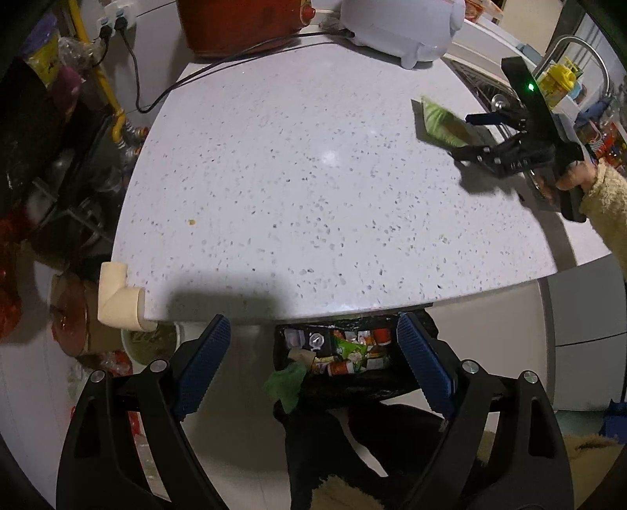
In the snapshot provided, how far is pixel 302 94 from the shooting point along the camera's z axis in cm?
24.6

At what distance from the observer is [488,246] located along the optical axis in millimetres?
199

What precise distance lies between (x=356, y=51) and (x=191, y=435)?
4.246 ft

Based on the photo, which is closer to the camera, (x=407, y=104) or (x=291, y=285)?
(x=291, y=285)

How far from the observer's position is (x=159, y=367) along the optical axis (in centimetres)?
6.4

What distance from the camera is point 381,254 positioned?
18.5cm

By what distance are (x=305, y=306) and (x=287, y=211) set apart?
0.249 ft

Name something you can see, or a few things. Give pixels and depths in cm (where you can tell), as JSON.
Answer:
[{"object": "red pot", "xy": [239, 23]}, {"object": "tap", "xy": [584, 40]}, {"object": "white appliance", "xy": [399, 28]}, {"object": "black bin", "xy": [333, 388]}, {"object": "packet", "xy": [438, 121], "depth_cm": 23.8}, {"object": "green wrapper", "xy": [285, 383], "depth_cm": 50.3}]

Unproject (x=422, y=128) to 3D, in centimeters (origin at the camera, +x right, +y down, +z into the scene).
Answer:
(13.2, -15.5, 24.6)

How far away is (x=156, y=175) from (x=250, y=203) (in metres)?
0.113

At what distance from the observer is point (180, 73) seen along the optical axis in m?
0.425

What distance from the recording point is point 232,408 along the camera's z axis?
0.750m

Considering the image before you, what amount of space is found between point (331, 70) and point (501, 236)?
0.313m

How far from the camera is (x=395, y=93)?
268mm

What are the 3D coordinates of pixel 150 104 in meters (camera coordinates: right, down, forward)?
(-0.487, -0.442, 0.482)

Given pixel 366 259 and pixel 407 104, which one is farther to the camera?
pixel 407 104

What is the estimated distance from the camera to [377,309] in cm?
17.1

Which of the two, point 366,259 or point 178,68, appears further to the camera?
point 178,68
